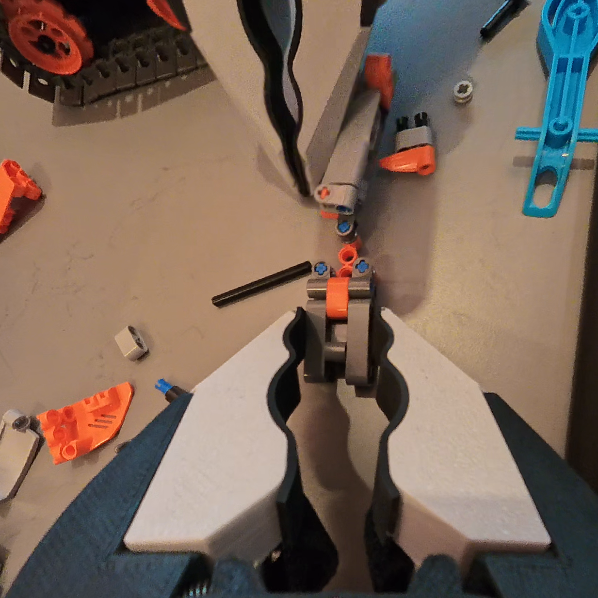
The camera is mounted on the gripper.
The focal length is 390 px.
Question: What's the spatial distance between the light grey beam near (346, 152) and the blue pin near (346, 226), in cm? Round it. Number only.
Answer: 3

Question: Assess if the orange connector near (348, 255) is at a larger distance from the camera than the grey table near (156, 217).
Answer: No.

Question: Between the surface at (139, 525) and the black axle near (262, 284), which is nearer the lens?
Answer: surface at (139, 525)

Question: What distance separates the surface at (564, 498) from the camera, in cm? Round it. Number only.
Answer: 6

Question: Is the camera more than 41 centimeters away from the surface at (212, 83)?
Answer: No.

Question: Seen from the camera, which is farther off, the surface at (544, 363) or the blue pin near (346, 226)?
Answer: blue pin near (346, 226)

